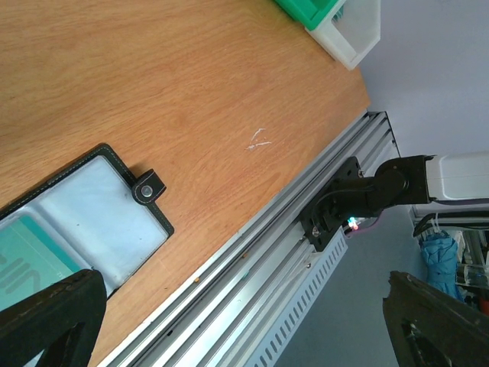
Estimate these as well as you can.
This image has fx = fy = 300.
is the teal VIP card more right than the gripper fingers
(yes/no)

no

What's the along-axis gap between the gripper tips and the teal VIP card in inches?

3.5

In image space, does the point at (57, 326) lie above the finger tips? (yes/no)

no

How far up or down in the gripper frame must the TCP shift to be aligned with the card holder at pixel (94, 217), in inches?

2.3 down

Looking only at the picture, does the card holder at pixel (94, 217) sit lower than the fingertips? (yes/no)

no

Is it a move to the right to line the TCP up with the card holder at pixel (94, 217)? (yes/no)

no

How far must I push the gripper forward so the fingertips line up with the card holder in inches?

5.1

